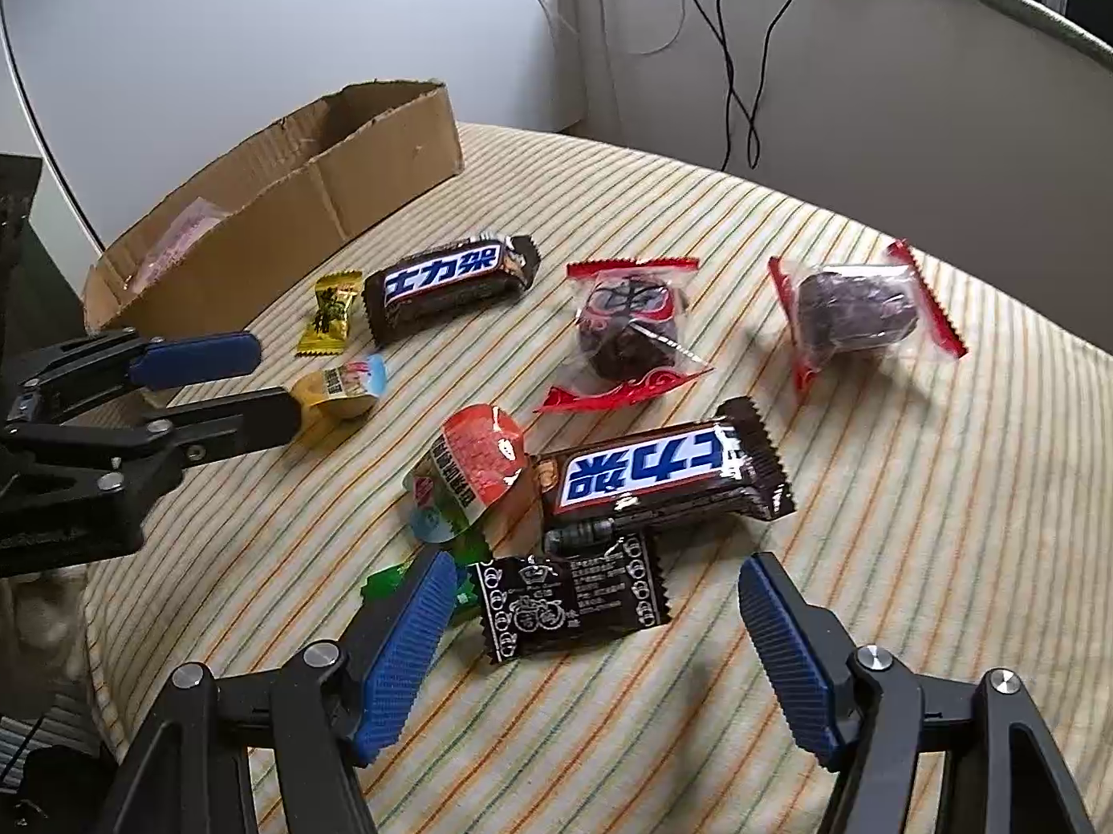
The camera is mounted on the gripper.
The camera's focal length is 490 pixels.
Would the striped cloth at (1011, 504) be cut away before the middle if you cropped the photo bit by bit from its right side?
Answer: yes
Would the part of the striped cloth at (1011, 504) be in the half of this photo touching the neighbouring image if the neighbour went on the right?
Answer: yes
